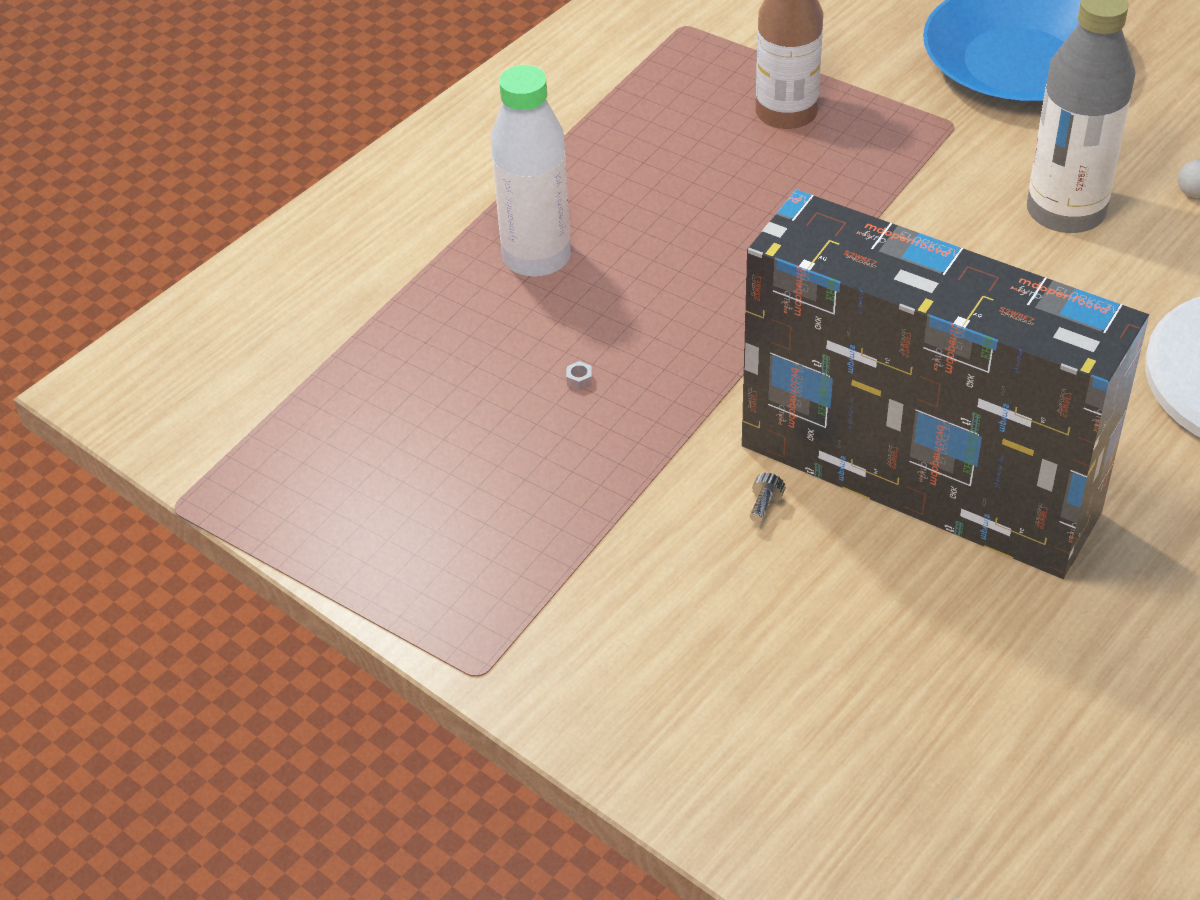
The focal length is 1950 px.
The bottle at (1082,121) and the box at (935,379) are 0.3 meters apart.
The bottle at (1082,121) appears at a camera distance of 1.3 meters.
Between the spot at (940,277) and the nut at (579,370), the one closer to the camera is the spot at (940,277).
